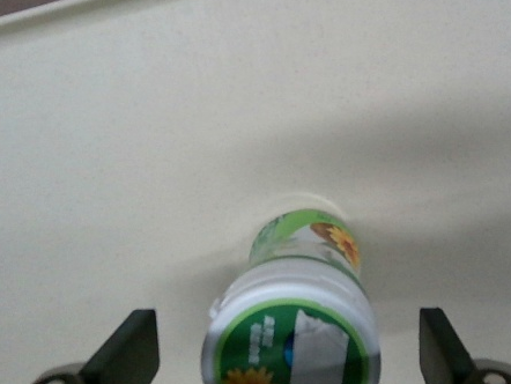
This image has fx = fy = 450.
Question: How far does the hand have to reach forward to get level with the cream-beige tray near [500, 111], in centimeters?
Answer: ~5.4 centimeters

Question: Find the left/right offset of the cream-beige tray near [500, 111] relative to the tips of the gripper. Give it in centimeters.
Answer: 9.1 centimeters to the right

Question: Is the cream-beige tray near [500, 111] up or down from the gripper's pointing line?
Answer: up

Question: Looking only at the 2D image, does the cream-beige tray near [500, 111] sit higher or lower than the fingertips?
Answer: higher

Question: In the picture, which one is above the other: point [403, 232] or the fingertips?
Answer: point [403, 232]

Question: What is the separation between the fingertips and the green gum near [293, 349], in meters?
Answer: ~0.025 meters

